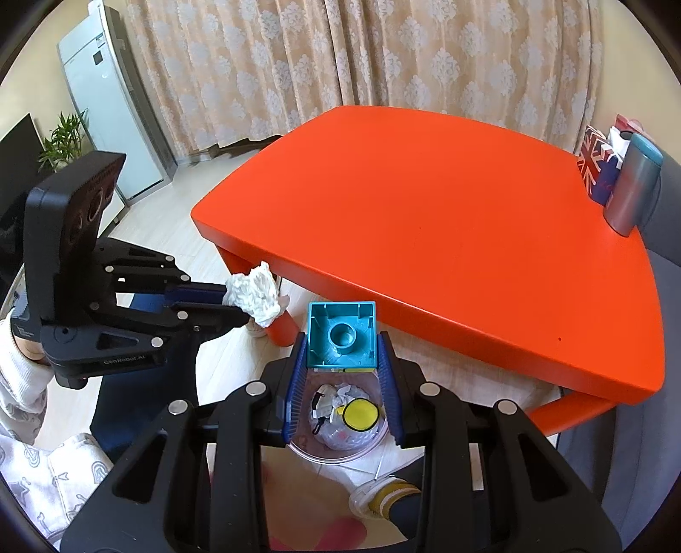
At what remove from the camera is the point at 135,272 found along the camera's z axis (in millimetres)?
145

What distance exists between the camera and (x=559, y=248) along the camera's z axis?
229 millimetres

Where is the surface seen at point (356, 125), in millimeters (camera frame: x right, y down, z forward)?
(34, -322, 496)

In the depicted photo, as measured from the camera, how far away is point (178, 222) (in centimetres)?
129.7

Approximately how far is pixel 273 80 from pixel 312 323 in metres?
1.478

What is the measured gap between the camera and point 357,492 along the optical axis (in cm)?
43.1

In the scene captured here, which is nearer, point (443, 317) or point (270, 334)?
point (443, 317)

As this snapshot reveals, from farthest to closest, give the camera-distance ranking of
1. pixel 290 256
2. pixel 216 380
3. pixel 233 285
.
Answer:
pixel 216 380 → pixel 290 256 → pixel 233 285

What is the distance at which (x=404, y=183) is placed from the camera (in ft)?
1.087

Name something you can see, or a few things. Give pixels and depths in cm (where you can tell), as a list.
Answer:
- teal block [342, 335]: 12.0 cm
- clear trash bin [340, 425]

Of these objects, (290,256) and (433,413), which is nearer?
(433,413)

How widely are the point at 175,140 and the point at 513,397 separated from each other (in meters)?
2.388

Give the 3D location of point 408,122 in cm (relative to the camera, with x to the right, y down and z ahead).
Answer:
(14.6, -32.8, 48.0)

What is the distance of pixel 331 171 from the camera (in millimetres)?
376

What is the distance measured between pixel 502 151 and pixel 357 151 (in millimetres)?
272

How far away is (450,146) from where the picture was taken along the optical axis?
15.55 inches

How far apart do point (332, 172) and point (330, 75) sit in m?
1.035

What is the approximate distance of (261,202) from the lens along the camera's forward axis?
35.1 cm
